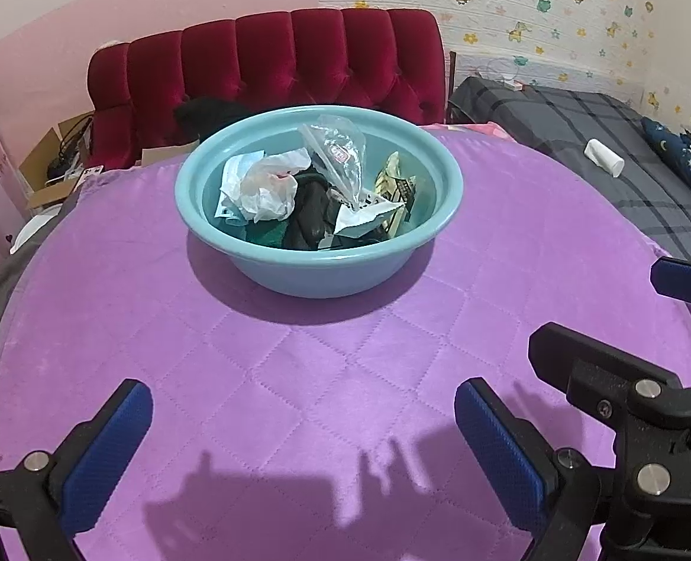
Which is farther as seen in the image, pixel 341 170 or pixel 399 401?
pixel 341 170

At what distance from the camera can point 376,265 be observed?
0.279m

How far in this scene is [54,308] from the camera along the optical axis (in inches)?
11.97

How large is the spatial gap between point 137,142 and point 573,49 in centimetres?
198.2

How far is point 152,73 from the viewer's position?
90.7 cm

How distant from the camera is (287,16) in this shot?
3.146ft

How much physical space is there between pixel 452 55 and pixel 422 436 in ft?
4.758

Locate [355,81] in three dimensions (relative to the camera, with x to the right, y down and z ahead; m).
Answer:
(0.049, -0.665, 1.095)

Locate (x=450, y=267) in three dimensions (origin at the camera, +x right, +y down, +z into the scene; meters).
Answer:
(0.109, -0.013, 0.366)

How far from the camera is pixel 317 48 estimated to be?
100.4 cm

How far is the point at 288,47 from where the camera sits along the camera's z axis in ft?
3.231

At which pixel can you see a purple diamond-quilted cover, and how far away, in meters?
(307, 401), 0.273 meters

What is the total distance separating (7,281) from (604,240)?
0.774 meters

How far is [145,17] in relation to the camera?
86.0 cm

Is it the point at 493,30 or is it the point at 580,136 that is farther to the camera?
the point at 493,30

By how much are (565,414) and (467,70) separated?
143.3 centimetres

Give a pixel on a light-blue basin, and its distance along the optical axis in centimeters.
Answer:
(444, 188), 32.3 centimeters

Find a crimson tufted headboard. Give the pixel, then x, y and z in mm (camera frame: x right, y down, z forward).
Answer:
(284,57), at (-174, -717, 996)

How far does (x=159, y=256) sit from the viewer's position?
364 millimetres

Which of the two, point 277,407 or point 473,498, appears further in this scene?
point 277,407
